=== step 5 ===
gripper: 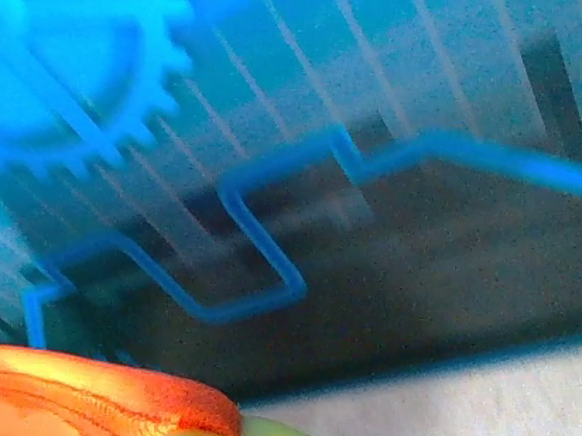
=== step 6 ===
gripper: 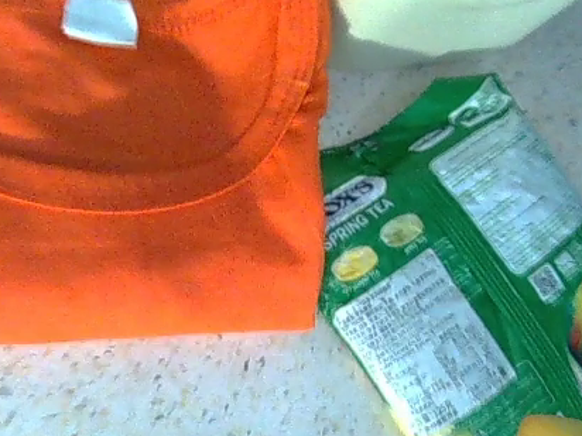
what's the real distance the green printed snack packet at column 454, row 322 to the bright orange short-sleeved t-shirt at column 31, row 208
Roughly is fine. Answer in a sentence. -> Going straight from the green printed snack packet at column 454, row 322 to the bright orange short-sleeved t-shirt at column 31, row 208 covers 16 centimeters.
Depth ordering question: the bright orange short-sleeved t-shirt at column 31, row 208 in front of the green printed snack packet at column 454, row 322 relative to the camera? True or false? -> true
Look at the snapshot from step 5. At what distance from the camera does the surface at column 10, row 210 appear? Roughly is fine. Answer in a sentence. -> The depth at the surface at column 10, row 210 is 47 centimeters.
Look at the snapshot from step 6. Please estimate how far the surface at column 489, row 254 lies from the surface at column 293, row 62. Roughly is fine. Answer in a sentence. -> The Euclidean distance from the surface at column 489, row 254 to the surface at column 293, row 62 measures 11 centimeters.
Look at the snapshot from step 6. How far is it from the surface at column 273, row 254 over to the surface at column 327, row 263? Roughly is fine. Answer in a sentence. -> Going straight from the surface at column 273, row 254 to the surface at column 327, row 263 covers 3 centimeters.
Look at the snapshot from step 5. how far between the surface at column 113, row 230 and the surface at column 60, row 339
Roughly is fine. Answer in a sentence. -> The 3D distance between the surface at column 113, row 230 and the surface at column 60, row 339 comes to 22 centimeters.
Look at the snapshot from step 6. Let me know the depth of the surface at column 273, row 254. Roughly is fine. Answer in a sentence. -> The distance from the camera to the surface at column 273, row 254 comes out to 20 centimeters.
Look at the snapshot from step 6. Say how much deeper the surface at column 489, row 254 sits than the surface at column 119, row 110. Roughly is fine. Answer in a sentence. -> Measured from the camera, the surface at column 489, row 254 sits behind the surface at column 119, row 110 by 3 centimeters.
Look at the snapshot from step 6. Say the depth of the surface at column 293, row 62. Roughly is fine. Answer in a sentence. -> From the lens, the surface at column 293, row 62 is about 21 centimeters away.
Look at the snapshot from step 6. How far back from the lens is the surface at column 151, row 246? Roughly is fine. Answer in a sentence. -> From where the picture was taken, the surface at column 151, row 246 is about 19 centimeters away.
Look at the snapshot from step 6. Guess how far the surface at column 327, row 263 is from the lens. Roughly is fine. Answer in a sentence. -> Relative to the camera, the surface at column 327, row 263 sits at a depth of 22 centimeters.
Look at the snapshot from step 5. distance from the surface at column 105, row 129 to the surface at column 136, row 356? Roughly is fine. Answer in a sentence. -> distance from the surface at column 105, row 129 to the surface at column 136, row 356 is roughly 32 centimeters
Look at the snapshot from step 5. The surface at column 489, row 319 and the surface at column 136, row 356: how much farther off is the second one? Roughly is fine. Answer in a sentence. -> The surface at column 136, row 356 sits deeper in the scene than the surface at column 489, row 319, by 10 centimeters.
